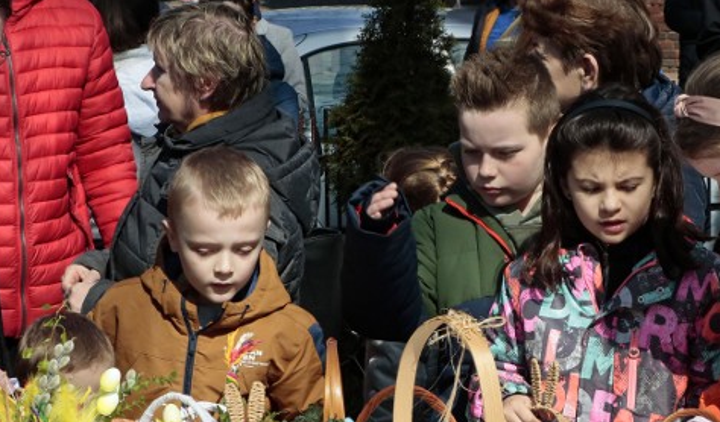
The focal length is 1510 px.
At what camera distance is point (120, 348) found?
12.4ft

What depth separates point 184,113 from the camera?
4.35m

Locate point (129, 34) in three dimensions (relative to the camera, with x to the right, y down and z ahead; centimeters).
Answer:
(-109, -84, 720)

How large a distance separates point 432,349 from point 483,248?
11.7 inches

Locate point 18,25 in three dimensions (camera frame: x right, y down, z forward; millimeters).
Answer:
(-1014, -553, 4534)

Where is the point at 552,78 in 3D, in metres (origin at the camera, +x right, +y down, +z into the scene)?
(0.50, -0.35, 3.97)

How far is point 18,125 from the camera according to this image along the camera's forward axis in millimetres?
4423

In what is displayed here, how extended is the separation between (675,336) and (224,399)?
1004 millimetres

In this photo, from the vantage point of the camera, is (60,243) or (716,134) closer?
(716,134)

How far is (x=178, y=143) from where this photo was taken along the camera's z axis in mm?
4238

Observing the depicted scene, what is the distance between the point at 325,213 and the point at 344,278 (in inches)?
135

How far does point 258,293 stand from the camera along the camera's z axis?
371cm

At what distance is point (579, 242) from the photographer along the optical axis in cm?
342

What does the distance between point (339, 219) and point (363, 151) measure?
0.35 m

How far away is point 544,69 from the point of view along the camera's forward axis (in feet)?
12.7

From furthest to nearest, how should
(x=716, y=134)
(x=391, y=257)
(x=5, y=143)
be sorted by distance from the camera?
1. (x=5, y=143)
2. (x=391, y=257)
3. (x=716, y=134)

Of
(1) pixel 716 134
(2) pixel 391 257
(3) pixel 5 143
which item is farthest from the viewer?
(3) pixel 5 143

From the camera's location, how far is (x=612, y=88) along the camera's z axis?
3.64 m

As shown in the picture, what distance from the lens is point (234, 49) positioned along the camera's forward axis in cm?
426

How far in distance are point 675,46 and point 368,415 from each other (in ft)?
39.8

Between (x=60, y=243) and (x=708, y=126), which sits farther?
(x=60, y=243)

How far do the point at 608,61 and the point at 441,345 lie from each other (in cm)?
88

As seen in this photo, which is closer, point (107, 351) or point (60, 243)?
point (107, 351)
